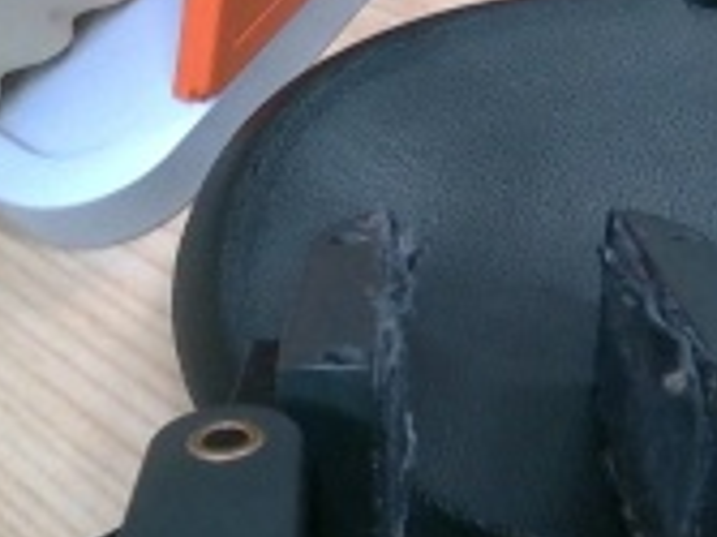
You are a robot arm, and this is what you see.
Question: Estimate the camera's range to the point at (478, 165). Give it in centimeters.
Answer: 12.0 centimeters

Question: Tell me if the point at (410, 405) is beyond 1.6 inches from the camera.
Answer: Yes

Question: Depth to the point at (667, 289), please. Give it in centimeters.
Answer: 7.8 centimeters

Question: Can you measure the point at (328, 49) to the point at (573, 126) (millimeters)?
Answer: 61 millimeters

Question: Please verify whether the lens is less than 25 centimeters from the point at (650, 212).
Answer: Yes

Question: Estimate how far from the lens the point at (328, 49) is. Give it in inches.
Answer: 6.6 inches

